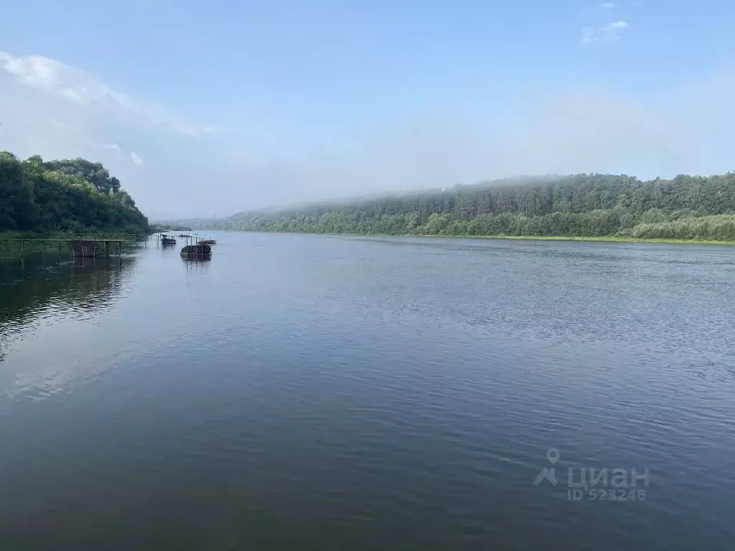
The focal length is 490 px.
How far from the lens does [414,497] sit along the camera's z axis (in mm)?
11148

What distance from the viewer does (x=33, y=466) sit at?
39.4 ft

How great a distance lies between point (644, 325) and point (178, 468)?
97.2ft

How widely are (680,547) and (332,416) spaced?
371 inches

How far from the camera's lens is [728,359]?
23484mm

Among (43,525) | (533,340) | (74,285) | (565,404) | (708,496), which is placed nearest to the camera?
(43,525)

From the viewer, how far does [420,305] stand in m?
36.6

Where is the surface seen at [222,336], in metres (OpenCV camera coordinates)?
(-7.68, 3.22, 25.88)

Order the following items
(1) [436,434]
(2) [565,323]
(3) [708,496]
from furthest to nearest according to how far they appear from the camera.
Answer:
(2) [565,323], (1) [436,434], (3) [708,496]

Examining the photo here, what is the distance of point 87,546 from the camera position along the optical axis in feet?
30.0

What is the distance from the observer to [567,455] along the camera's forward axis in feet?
44.1

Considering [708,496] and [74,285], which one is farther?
[74,285]

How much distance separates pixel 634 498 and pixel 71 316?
99.9ft

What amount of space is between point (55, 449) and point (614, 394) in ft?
60.4

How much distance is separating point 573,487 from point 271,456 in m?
7.63

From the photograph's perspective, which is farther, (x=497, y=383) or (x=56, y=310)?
(x=56, y=310)

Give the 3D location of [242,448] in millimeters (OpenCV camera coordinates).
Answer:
(-3412, 4702, 13266)

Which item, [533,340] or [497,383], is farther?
[533,340]

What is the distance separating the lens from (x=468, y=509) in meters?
10.8

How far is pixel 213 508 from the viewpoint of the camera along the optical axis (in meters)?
10.5

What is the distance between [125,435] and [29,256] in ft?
233

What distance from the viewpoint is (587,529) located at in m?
10.3

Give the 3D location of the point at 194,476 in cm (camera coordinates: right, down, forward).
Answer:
(-417, 485, 1173)
